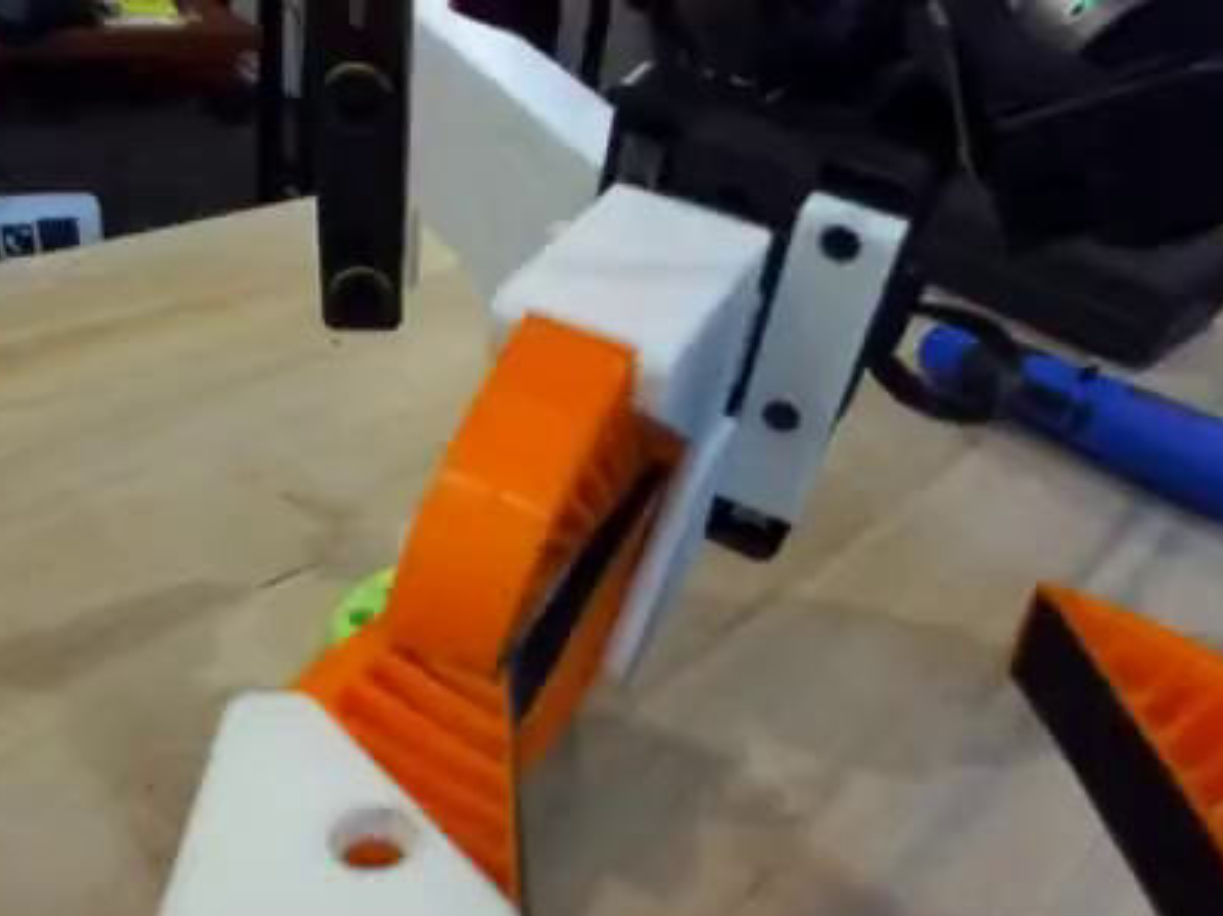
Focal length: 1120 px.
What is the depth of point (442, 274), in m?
0.69
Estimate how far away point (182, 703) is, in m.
0.38
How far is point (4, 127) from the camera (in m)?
3.02
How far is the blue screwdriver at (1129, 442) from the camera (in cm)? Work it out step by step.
Real span ≈ 4.4 cm
Edges: (1117, 474), (1149, 394)
Span in pixels = sqrt((1149 - 1117)^2 + (474 - 394)^2) = 86 px
Depth = focal length * real span / span in pixels = 1120 * 4.4 / 86 = 57.3 cm
